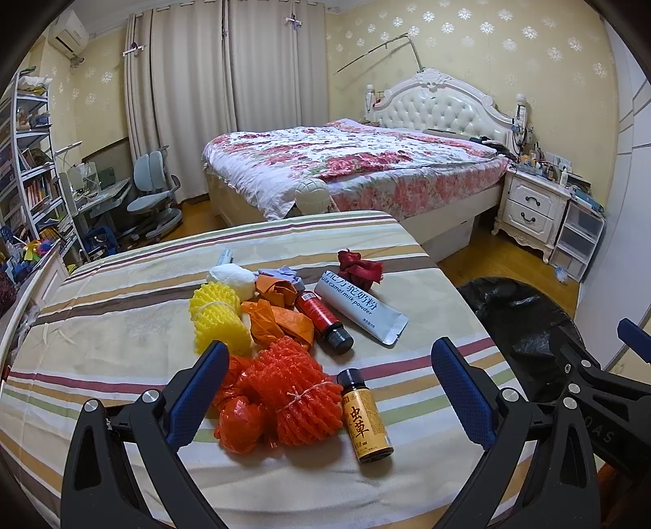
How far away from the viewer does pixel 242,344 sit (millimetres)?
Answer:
Depth: 200 mm.
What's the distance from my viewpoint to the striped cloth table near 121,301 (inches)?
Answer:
Maybe 10.8 in.
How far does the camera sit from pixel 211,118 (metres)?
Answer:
I'd say 2.115 m.
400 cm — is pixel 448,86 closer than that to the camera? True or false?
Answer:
true
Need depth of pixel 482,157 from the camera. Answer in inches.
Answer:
Estimated at 47.9 in.
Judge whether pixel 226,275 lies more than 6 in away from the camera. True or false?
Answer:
true
